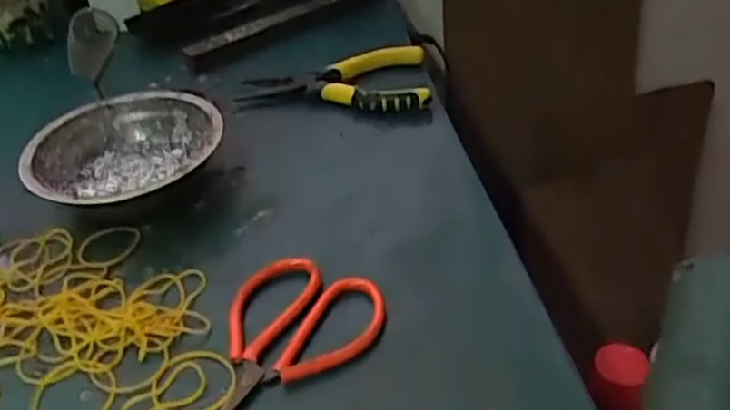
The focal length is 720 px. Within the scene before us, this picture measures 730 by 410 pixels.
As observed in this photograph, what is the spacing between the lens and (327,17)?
61.6cm

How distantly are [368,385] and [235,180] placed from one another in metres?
0.187

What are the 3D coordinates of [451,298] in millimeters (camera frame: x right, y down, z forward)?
(47, 51, 395)

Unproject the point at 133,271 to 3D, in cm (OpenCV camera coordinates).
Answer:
(-13.9, 4.0, 43.2)

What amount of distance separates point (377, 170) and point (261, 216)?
0.274 feet

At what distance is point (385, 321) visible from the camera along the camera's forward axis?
381 millimetres

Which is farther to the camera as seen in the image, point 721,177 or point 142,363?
point 721,177

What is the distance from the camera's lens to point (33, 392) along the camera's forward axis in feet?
1.199

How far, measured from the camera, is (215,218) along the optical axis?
47.0cm

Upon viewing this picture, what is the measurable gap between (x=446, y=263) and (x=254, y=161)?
0.167 meters

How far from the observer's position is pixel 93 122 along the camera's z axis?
504 mm

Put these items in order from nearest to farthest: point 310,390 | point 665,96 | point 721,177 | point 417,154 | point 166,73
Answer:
1. point 310,390
2. point 417,154
3. point 166,73
4. point 665,96
5. point 721,177

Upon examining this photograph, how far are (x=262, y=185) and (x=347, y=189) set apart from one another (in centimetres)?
5.9

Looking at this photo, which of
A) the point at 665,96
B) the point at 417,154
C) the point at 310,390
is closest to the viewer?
the point at 310,390

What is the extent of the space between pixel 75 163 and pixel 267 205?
0.139 metres

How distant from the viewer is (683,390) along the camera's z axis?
19.9 cm

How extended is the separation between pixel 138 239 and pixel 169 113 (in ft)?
0.339

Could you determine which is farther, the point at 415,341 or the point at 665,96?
the point at 665,96

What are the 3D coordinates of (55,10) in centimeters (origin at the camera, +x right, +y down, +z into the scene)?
(-28.7, -18.1, 67.2)

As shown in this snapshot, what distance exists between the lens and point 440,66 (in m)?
0.779

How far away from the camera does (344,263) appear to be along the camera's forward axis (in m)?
0.422

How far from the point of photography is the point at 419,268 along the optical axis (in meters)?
0.410

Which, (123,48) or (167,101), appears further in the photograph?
(123,48)
